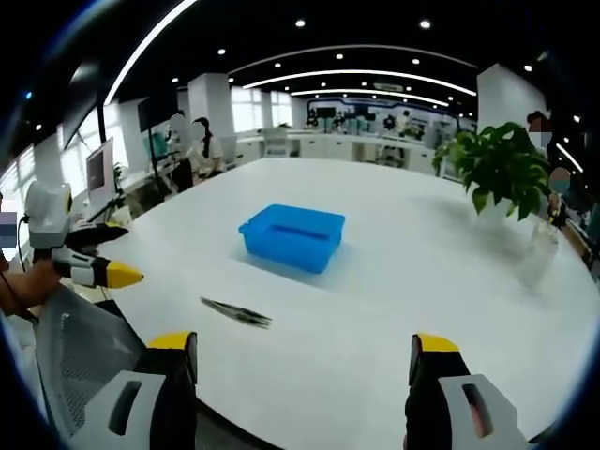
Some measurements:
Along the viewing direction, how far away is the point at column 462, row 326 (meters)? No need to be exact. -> I'd estimate 0.20 meters.
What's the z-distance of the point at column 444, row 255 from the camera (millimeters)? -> It's 332 millimeters away.
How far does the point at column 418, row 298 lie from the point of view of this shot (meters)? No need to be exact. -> 0.26 meters from the camera.
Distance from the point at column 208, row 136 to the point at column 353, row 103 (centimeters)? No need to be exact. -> Best guess: 435 centimeters.
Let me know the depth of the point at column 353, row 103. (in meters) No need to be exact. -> 4.34 meters or so.
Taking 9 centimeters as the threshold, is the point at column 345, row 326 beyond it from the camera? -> Yes.
